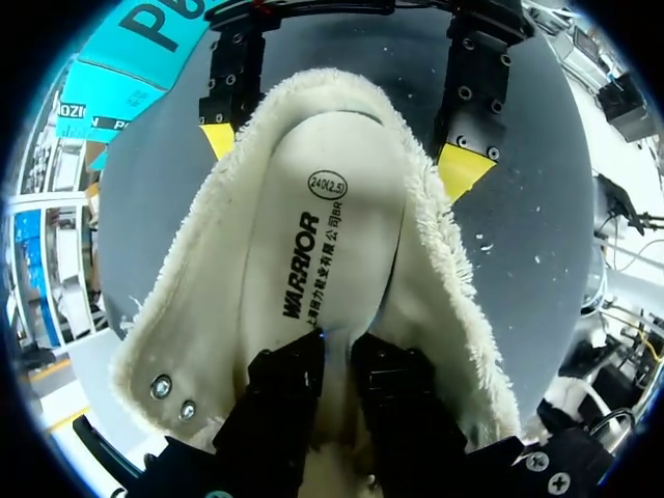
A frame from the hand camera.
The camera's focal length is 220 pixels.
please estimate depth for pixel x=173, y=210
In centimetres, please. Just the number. 14.2
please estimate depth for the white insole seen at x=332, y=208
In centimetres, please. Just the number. 8.9
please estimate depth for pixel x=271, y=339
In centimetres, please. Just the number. 9.5
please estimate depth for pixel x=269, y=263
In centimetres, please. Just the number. 9.5
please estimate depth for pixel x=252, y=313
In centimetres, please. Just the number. 9.5
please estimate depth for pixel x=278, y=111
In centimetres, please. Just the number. 6.9
